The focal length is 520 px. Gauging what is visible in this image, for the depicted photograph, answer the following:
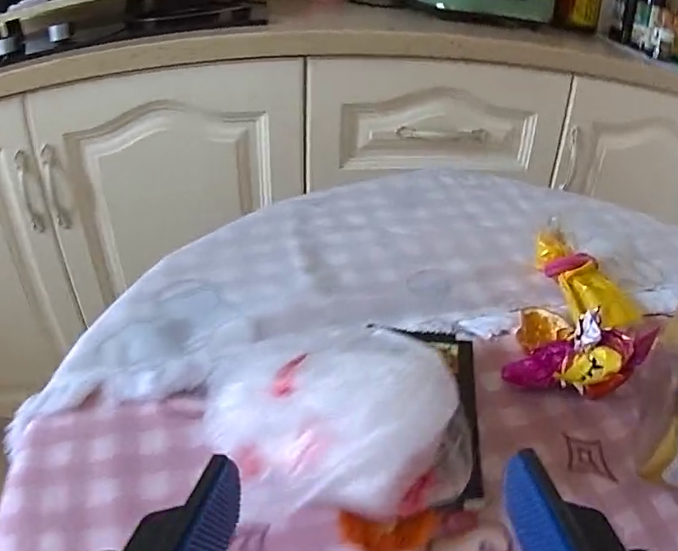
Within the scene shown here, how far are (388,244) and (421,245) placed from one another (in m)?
0.02

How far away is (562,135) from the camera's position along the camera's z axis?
0.77 meters

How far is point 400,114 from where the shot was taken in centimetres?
72.3

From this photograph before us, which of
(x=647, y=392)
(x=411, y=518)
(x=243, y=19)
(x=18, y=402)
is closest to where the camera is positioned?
(x=411, y=518)

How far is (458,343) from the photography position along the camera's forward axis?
25.8 cm

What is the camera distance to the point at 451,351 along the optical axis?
0.26 metres

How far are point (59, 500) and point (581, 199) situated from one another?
0.45 metres

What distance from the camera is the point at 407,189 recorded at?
42.1cm

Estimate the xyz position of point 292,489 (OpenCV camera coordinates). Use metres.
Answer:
(-0.016, 0.069, 0.159)

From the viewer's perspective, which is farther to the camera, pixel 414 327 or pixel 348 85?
pixel 348 85

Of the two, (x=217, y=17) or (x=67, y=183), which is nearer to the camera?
(x=67, y=183)

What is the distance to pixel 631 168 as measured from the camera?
813mm

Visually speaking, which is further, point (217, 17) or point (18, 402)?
point (18, 402)

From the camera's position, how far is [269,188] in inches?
30.14

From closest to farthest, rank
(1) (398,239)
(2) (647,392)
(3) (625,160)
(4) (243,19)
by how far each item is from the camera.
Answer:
(2) (647,392) < (1) (398,239) < (4) (243,19) < (3) (625,160)

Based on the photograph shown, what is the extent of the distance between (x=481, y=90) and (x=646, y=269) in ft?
1.50

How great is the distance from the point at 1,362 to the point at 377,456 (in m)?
1.00

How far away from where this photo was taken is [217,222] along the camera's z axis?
2.573 feet

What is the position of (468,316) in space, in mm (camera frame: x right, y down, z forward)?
(73, 23, 291)

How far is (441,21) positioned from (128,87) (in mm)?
488

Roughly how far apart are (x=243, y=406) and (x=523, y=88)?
0.69 m

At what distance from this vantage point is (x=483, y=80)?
2.306ft

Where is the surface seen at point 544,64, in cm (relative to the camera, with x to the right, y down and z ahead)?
(29.8, -32.1, 69.3)
